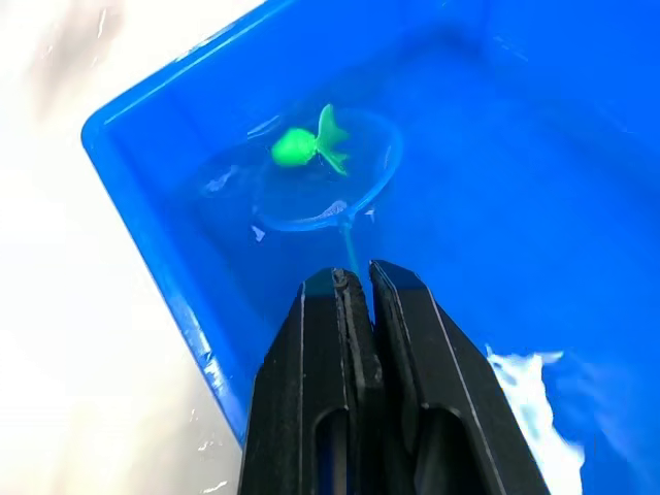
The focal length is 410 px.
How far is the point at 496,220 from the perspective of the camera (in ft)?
0.559

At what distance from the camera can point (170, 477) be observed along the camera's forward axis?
0.161 meters

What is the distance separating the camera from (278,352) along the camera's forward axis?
0.064m

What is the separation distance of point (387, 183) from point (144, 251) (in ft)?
0.343

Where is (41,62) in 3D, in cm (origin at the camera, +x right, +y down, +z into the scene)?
(-23.6, -14.9, 32.5)

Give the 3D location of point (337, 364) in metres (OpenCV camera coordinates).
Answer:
(0.001, 0.018, 0.060)

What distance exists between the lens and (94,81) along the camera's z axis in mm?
301

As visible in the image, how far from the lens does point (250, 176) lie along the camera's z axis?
19.7cm

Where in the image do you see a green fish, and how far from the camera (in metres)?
(303, 143), 0.188 metres

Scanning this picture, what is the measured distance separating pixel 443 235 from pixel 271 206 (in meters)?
0.079

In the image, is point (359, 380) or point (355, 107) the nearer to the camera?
point (359, 380)

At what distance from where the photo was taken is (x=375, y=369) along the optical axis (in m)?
0.063

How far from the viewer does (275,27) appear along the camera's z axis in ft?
0.589

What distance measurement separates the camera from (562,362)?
143 millimetres

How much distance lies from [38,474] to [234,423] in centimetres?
13.9

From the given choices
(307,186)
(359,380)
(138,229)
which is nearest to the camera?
(359,380)

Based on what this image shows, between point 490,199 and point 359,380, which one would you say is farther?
point 490,199

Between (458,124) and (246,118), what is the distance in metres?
0.104
